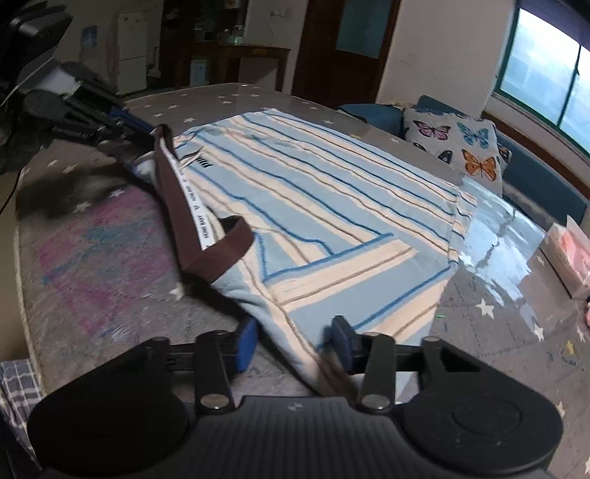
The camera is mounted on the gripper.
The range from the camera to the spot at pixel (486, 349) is 7in.
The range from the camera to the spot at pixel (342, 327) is 5in.
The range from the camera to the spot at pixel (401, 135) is 57in.
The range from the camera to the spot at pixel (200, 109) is 20in.
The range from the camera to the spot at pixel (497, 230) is 13in.
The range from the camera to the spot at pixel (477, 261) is 11in.
